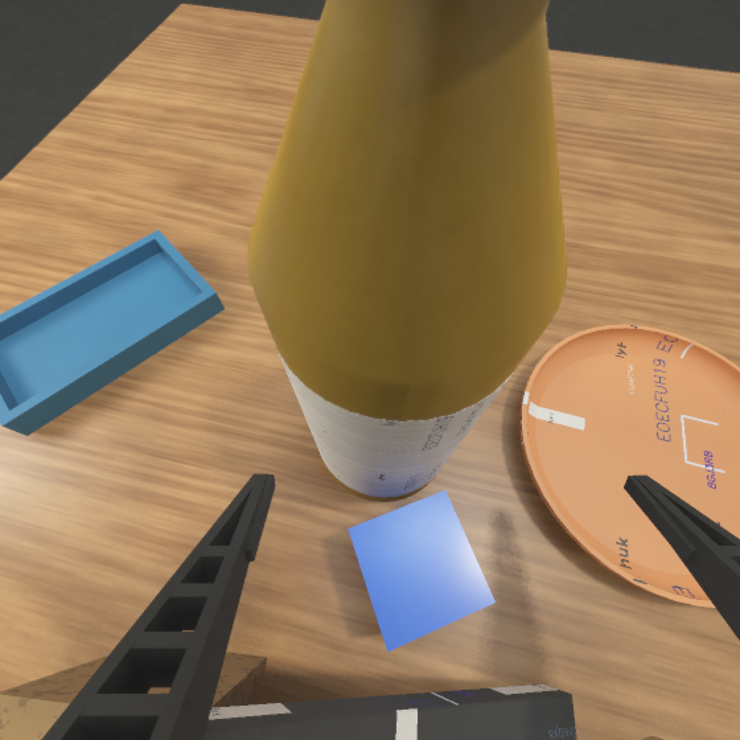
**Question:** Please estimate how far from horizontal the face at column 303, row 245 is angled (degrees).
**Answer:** 63

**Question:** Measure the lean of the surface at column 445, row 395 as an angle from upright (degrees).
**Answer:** 0

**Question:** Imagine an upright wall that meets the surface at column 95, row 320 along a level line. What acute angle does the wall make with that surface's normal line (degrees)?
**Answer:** 0

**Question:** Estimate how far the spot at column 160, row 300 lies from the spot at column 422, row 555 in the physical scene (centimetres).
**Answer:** 20.3

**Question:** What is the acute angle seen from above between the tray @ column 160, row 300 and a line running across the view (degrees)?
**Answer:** 43

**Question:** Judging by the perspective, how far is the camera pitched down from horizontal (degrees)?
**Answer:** 63

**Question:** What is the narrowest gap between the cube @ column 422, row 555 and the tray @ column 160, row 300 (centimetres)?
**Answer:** 14.9

